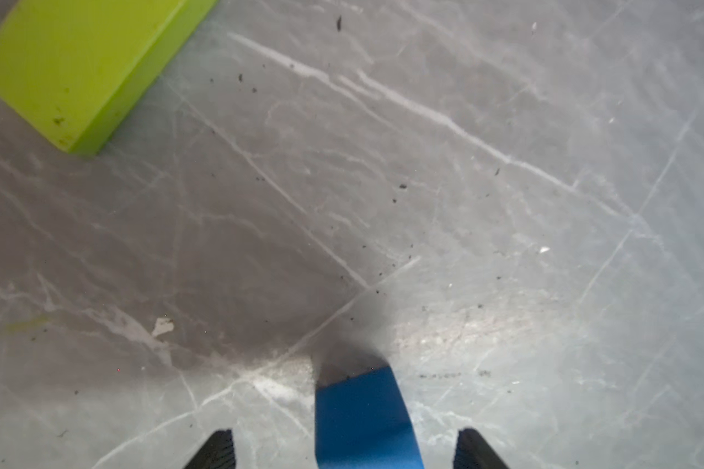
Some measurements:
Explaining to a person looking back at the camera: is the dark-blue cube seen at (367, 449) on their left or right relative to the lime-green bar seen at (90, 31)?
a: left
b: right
a: left
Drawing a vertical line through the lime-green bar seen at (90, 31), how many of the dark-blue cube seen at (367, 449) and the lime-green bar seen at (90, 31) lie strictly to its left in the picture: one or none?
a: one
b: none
b: none
